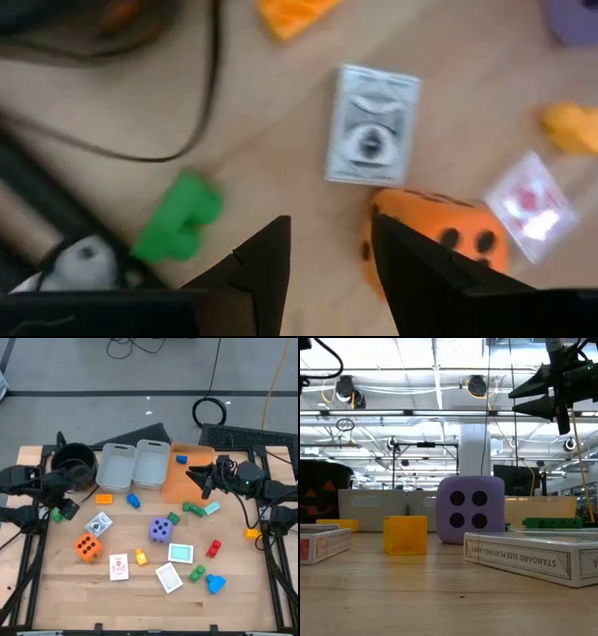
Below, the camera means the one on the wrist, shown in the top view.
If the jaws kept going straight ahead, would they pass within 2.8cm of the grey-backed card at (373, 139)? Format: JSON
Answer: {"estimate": false}
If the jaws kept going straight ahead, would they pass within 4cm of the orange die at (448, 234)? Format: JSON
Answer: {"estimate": false}
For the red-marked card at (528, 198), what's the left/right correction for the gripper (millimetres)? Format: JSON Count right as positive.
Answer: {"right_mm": 212}
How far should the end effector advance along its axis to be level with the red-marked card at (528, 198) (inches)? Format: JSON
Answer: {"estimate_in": 7}
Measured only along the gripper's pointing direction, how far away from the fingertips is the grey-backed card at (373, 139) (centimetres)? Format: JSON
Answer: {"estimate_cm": 13}
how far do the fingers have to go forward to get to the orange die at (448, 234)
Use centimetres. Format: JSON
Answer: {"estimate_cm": 6}
